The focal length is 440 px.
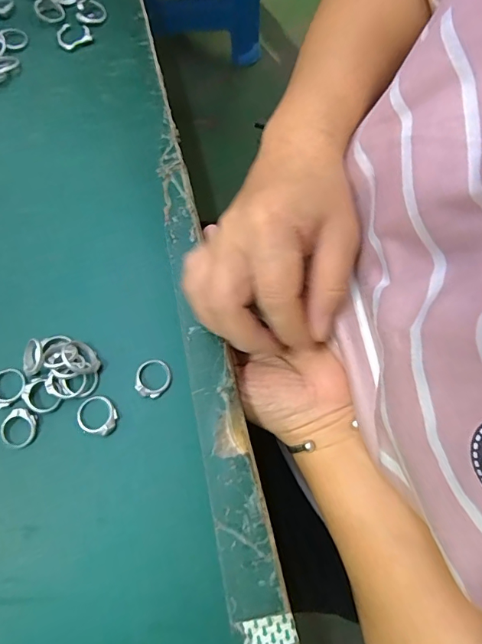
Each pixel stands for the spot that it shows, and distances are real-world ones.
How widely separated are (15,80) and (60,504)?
0.301 m

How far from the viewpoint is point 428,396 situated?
182 millimetres

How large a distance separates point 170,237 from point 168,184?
4.1 centimetres

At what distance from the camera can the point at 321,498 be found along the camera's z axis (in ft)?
0.840

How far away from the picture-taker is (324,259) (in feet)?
0.774

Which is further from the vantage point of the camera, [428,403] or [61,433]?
[61,433]

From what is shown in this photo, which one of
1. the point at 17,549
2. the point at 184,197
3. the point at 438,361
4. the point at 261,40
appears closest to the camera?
the point at 438,361

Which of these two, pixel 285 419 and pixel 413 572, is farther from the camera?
pixel 285 419

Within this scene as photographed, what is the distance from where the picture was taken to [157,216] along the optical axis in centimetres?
28.6

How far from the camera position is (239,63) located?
4.073 feet

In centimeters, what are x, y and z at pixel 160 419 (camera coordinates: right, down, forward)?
(-4.8, 5.4, 24.7)

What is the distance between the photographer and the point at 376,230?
0.240m

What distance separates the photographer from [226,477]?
240mm

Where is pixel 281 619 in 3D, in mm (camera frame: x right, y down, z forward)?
(17, 144, 223)

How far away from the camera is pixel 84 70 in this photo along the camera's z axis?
0.320 meters

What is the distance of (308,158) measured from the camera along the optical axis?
238 millimetres

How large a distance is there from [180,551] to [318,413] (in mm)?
105

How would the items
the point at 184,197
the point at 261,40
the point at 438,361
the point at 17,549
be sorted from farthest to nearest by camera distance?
the point at 261,40
the point at 184,197
the point at 17,549
the point at 438,361

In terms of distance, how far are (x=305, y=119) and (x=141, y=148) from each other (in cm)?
11.9

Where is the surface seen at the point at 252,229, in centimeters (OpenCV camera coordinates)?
(0.4, -4.7, 21.9)

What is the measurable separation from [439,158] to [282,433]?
168mm

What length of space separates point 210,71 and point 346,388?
1.229m
